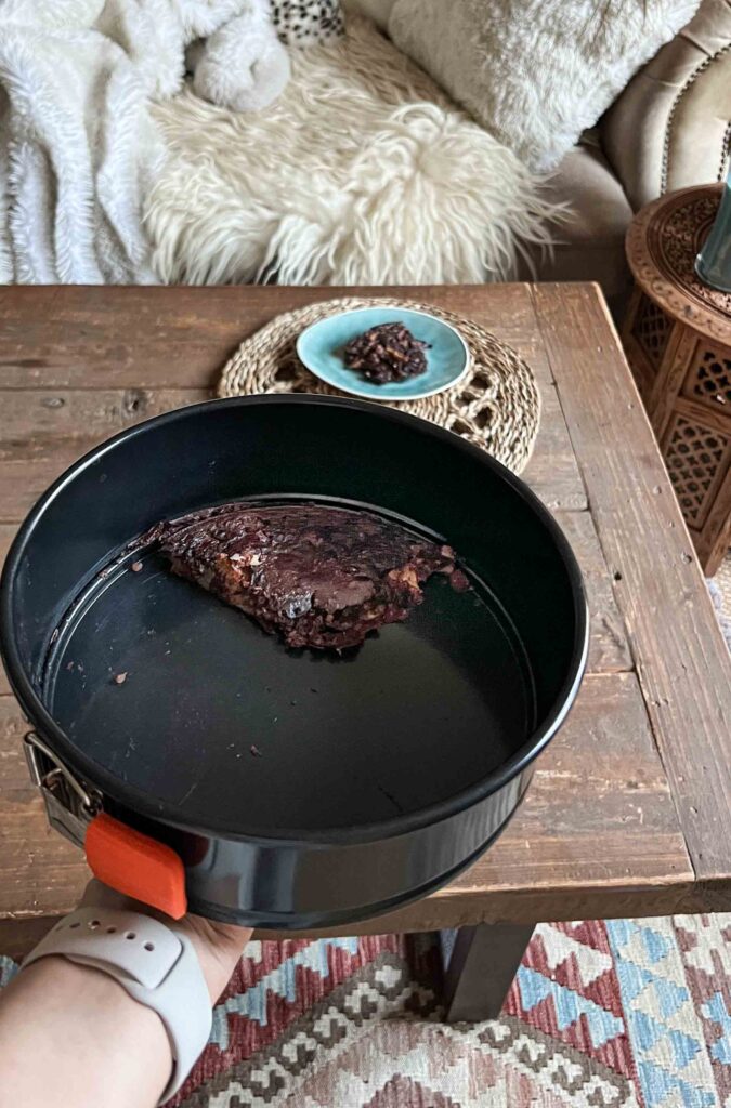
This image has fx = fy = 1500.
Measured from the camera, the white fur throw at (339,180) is 2145 millimeters away.
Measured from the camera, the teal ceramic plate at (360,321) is 1715 millimeters away.
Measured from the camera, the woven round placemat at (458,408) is 1640 millimeters away.
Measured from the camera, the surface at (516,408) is 1637 millimeters away.
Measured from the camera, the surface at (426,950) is 1731 millimeters away.
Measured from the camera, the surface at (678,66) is 2190 millimeters away.
